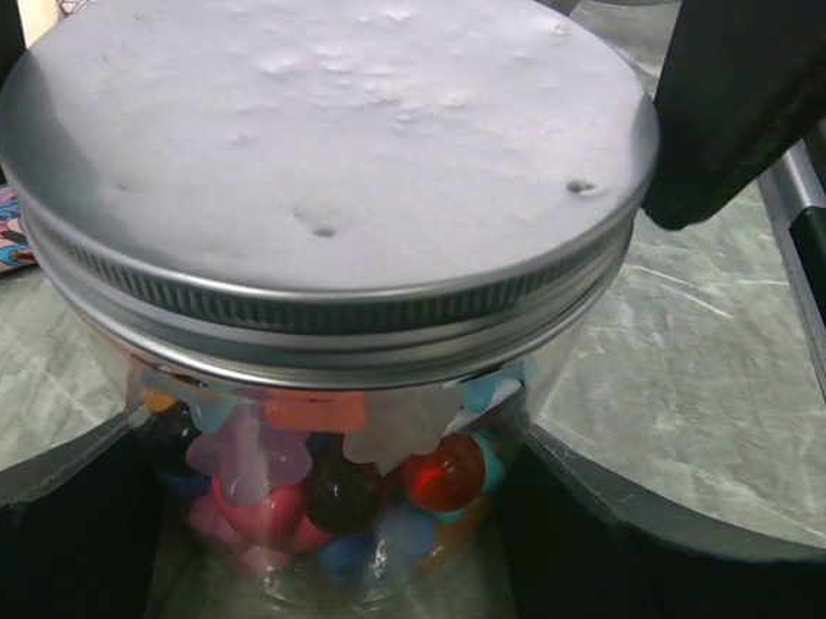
Operator: How distant is the metal lid from the gripper fingertips (millimetres)? Write numbers in words.
Robot: ninety-eight millimetres
